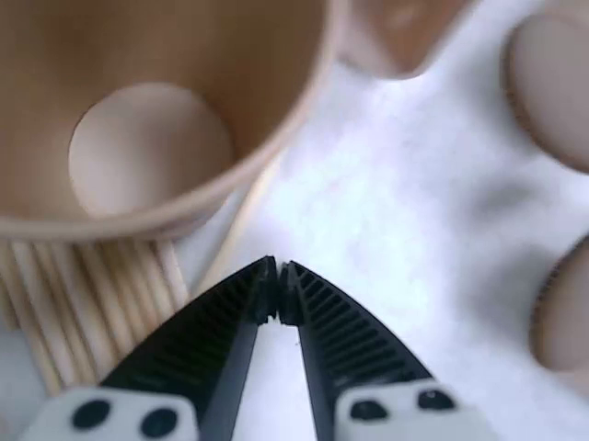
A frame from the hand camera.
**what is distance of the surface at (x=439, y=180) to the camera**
0.148 meters.

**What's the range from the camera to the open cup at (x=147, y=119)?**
0.143 meters.

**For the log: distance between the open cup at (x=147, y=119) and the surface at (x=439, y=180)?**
0.104 meters.

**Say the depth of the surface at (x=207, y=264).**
0.142 meters.

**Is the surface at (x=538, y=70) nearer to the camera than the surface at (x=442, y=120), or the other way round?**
The surface at (x=538, y=70).

